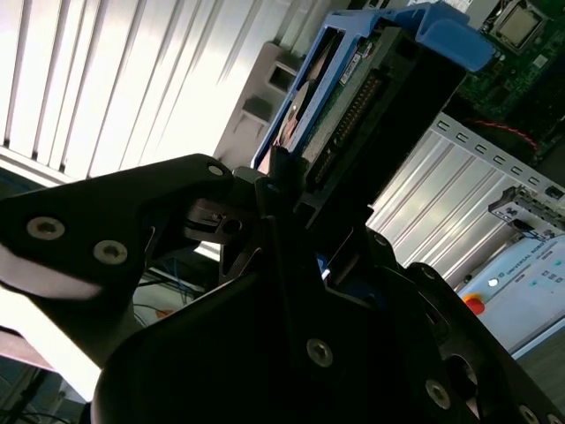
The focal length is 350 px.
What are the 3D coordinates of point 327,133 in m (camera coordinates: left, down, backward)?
(-0.016, -0.026, -0.120)

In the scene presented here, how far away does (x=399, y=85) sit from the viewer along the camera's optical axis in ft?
0.338

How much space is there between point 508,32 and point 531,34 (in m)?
0.027

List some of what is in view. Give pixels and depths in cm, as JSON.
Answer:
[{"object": "disk", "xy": [354, 79], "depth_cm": 11.7}]

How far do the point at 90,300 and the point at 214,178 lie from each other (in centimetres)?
5.1

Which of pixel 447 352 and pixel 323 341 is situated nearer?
pixel 323 341

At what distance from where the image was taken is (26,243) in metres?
0.065

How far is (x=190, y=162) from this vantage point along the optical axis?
109 mm

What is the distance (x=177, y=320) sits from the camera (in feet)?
0.221

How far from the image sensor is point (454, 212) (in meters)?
0.542

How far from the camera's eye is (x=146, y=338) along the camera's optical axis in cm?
6.2

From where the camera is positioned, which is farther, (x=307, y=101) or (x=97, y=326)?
(x=307, y=101)

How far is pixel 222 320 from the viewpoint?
2.82 inches

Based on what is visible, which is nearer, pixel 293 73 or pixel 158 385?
pixel 158 385

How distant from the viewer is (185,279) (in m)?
1.414

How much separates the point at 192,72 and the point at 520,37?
391 mm

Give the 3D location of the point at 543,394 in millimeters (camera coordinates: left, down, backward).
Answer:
(-68, 48, -91)

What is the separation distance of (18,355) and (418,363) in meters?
0.093
